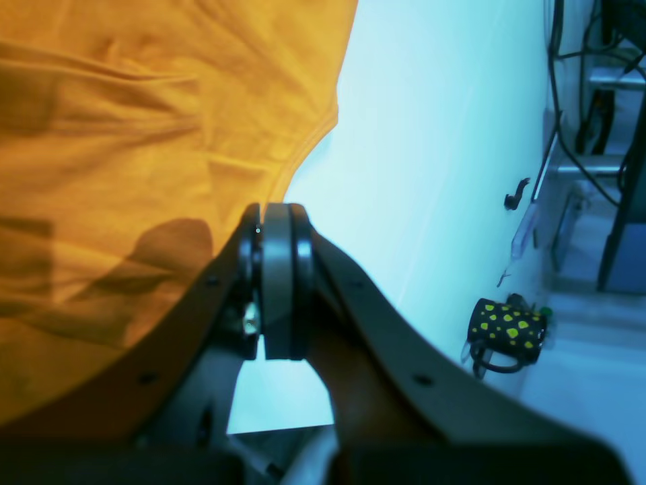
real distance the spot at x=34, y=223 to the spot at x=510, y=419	13.8 centimetres
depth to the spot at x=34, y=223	11.2 centimetres
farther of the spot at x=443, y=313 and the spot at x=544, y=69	the spot at x=544, y=69
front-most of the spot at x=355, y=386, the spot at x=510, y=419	the spot at x=510, y=419
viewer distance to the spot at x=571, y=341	132.8 centimetres
